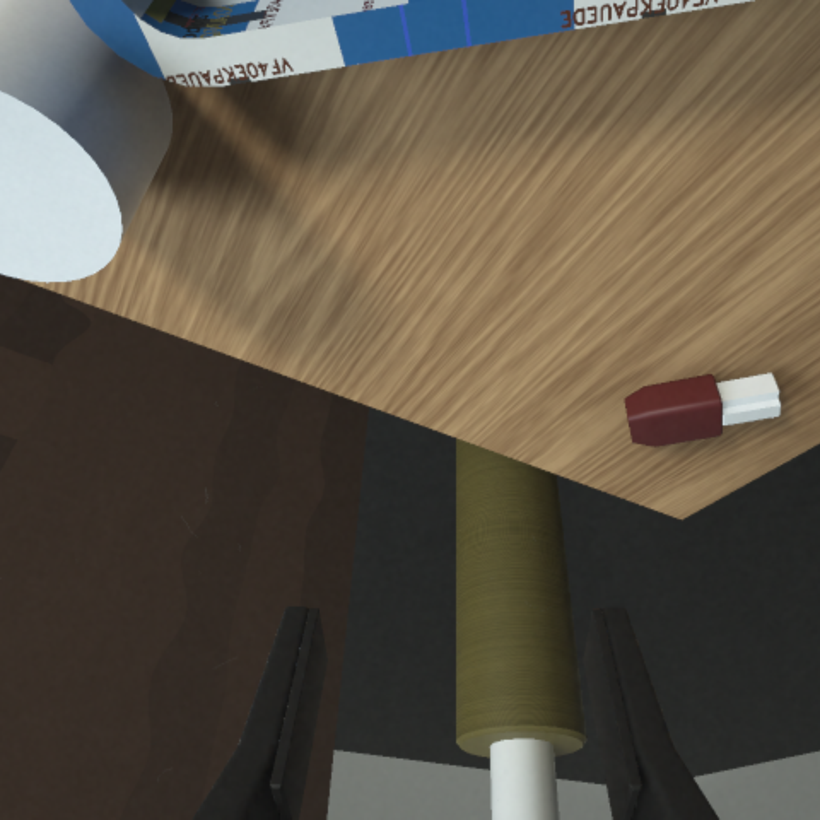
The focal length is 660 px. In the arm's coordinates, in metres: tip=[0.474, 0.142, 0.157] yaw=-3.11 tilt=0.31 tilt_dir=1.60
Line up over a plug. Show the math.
Plug: pixel (697, 407)
Going straight down, the gripper lands at: (455, 366)
Offset right in the image ≈ 0.066 m
Offset up in the image ≈ -0.004 m
Image right, in the arm's axes = (cos(yaw), sin(yaw)) = (cos(-3.11), sin(-3.11)) = (-1.000, -0.032)
Image up, in the arm's axes = (-sin(yaw), cos(yaw)) = (0.032, -1.000)
Move = offset right × image right + offset up × image up = 0.066 × (-1.000, -0.032) + (-0.004) × (0.032, -1.000) = (-0.066, 0.002) m
Goal = tip + move = (0.474, 0.142) + (-0.066, 0.002) = (0.408, 0.144) m
Distance to move = √((-0.066)² + 0.002²) = 0.066 m
Lined up before moving (within 0.02 m)? 0.066 ≥ 0.02, so no
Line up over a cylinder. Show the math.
Cylinder: pixel (28, 140)
Going straight down, the gripper lands at: (455, 366)
Offset right in the image ≈ -0.063 m
Offset up in the image ≈ 0.085 m
Image right, in the arm's axes = (cos(yaw), sin(yaw)) = (cos(-3.11), sin(-3.11)) = (-1.000, -0.032)
Image up, in the arm's axes = (-sin(yaw), cos(yaw)) = (0.032, -1.000)
Move = offset right × image right + offset up × image up = -0.063 × (-1.000, -0.032) + 0.085 × (0.032, -1.000) = (0.066, -0.083) m
Goal = tip + move = (0.474, 0.142) + (0.066, -0.083) = (0.540, 0.059) m
Distance to move = √(0.066² + (-0.083)²) = 0.106 m
Lined up before moving (within 0.02 m)? 0.106 ≥ 0.02, so no
